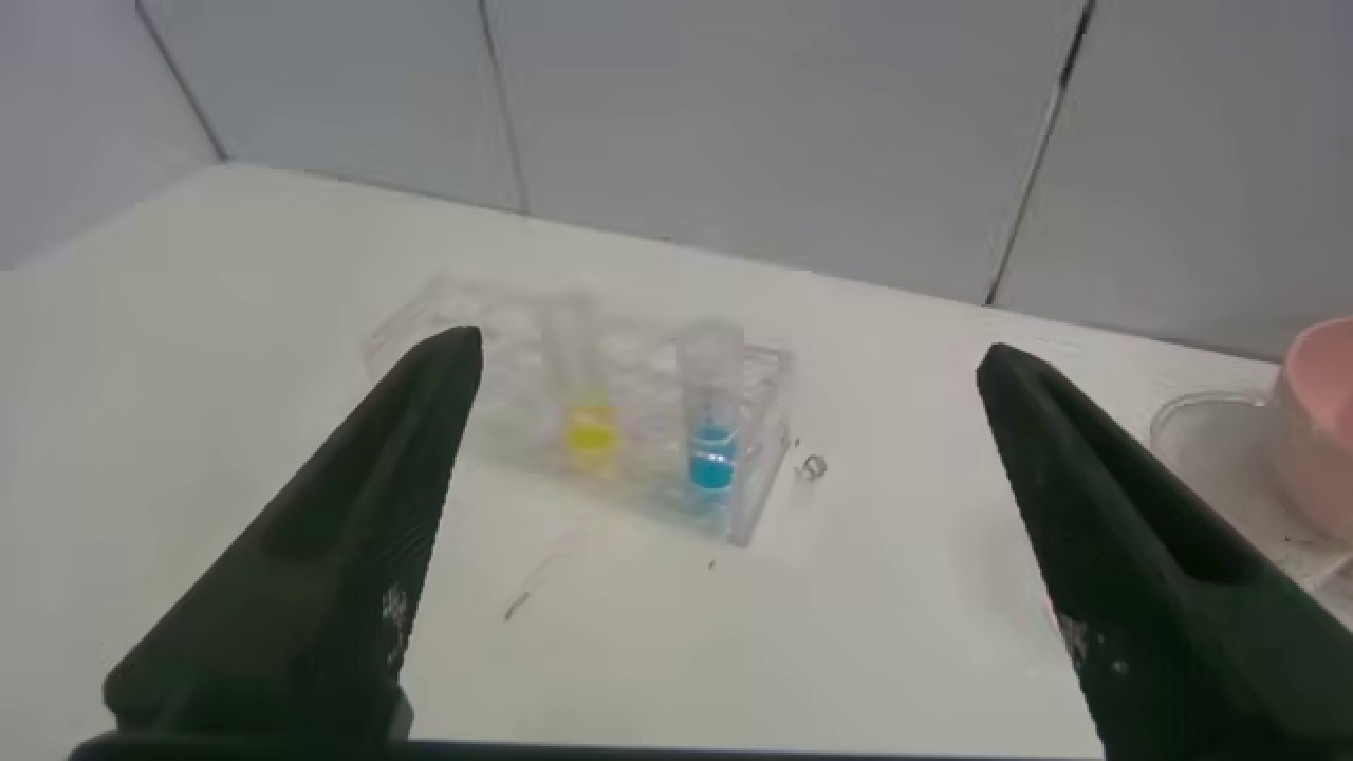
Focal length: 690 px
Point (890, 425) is 0 mm above the table.
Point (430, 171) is 29 mm above the table.
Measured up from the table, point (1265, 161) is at 128 mm.
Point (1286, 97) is 162 mm above the table.
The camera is 327 mm above the table.
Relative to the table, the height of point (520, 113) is 96 mm.
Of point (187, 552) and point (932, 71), point (932, 71) is higher.
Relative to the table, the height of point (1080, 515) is 247 mm.
